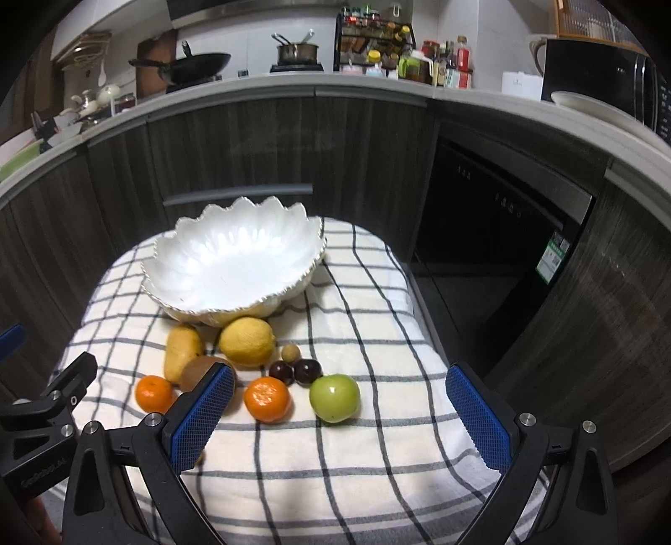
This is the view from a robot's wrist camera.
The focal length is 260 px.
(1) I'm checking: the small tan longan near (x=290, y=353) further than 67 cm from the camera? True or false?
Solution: False
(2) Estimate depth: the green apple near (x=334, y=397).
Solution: Maybe 22 cm.
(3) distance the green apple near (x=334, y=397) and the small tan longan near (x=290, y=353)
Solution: Around 8 cm, point to point.
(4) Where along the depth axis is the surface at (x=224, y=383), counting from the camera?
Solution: It's about 10 cm away.
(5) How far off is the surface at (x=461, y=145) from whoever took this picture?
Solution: Estimated at 57 cm.
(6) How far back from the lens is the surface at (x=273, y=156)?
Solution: 75 cm, roughly.
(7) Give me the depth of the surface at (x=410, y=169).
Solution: It's roughly 81 cm from the lens.
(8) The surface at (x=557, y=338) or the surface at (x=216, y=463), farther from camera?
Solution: The surface at (x=557, y=338) is deeper.
